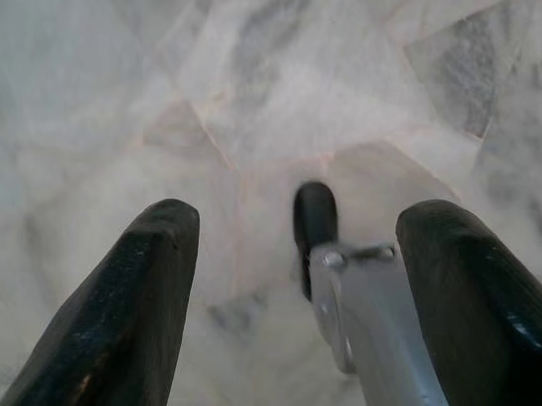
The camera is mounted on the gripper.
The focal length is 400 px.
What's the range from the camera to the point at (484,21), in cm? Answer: About 62.6cm.
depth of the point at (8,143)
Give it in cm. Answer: 64.1cm from the camera.
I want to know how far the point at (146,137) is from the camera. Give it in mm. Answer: The depth is 636mm.
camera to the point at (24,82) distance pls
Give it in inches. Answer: I'd say 24.9in.
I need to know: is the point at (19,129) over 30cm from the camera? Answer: yes
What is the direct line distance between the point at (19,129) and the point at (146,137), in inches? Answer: It comes to 8.2in.
